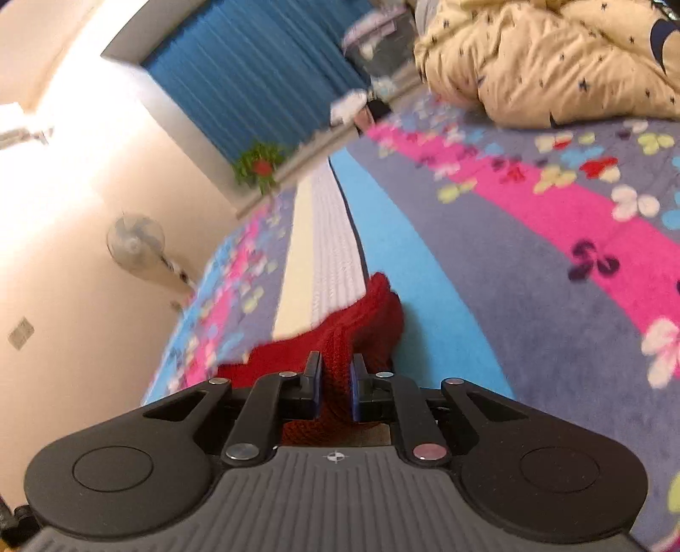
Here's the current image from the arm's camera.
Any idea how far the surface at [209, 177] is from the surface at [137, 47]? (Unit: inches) About 58.7 in, straight-line.
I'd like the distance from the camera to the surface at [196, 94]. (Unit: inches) Looks like 85.0 in.
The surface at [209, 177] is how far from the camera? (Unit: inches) The depth is 80.0 in.
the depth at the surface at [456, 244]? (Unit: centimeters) About 40.4 cm from the camera.
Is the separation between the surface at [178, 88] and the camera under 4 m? yep
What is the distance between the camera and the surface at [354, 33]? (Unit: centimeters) Around 167.2 cm.
